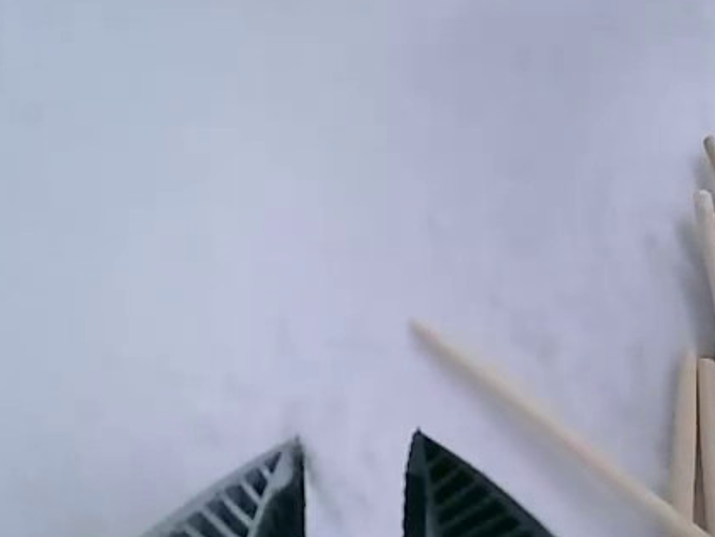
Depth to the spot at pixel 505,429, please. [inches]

8.1in.

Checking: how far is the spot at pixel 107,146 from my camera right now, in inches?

11.2in.

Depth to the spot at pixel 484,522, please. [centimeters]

11.3cm.

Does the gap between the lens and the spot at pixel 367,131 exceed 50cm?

No.

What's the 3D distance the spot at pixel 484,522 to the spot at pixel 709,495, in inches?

3.9in.

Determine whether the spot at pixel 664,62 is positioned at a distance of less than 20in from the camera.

Yes.

